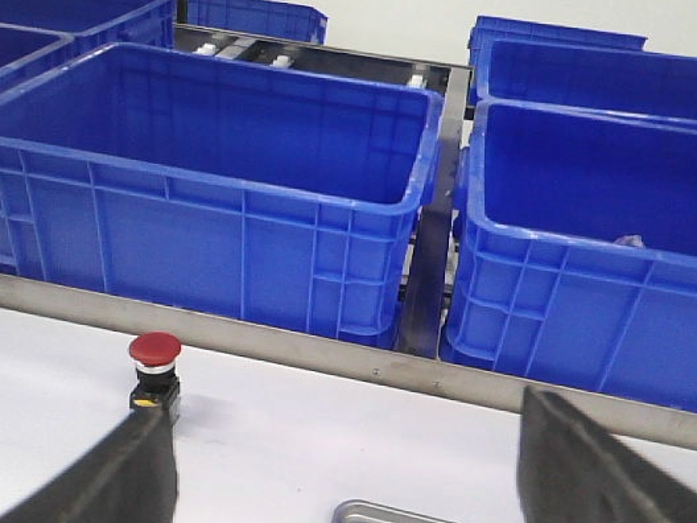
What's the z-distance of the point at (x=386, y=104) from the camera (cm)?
78.6
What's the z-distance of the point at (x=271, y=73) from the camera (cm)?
79.4
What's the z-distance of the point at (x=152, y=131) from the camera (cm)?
85.7
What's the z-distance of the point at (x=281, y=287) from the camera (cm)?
59.1
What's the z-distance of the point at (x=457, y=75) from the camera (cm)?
134.1
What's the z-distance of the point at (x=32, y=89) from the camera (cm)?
66.7
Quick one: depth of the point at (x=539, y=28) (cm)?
164.9
